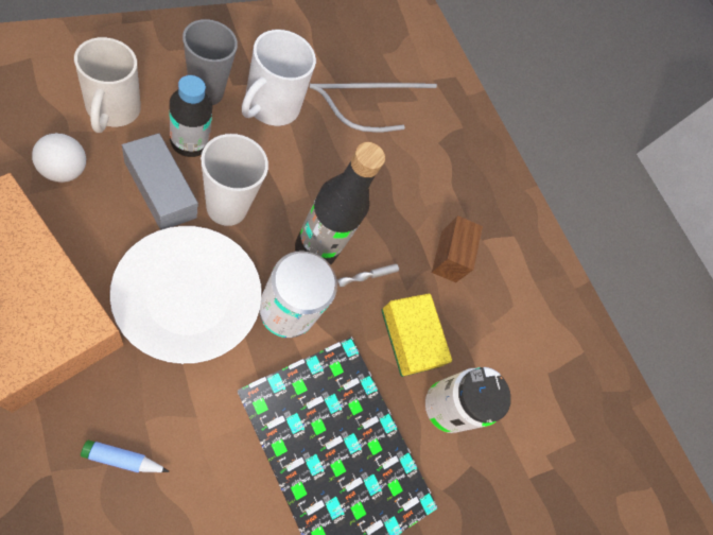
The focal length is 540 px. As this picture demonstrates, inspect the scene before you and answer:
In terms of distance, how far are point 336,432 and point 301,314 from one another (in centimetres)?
15.9

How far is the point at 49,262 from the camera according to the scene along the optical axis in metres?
0.566

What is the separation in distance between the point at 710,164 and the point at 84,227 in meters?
1.978

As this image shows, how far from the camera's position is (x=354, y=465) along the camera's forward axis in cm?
63.5

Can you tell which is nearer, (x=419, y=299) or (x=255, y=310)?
(x=255, y=310)

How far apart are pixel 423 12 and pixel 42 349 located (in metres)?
0.815

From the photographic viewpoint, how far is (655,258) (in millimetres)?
1925

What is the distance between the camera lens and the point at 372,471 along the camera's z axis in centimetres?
63.8

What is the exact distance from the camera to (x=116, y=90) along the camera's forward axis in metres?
0.653

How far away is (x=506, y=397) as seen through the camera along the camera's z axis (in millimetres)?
621

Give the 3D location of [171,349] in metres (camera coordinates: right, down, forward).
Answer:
(-0.211, 0.094, 0.618)

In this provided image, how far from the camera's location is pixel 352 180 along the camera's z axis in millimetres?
553

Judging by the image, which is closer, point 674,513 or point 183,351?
point 183,351

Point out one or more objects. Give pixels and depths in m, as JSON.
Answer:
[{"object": "plate", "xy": [186, 294], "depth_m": 0.657}, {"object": "sponge", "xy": [416, 334], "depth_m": 0.692}, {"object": "cup", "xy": [231, 171], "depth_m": 0.688}, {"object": "box", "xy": [4, 291], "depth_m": 0.543}]

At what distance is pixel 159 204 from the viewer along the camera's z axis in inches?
25.52

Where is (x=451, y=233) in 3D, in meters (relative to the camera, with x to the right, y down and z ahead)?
(0.132, -0.048, 0.758)

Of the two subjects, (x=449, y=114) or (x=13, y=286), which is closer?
(x=13, y=286)

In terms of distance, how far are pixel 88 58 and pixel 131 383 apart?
0.402 metres
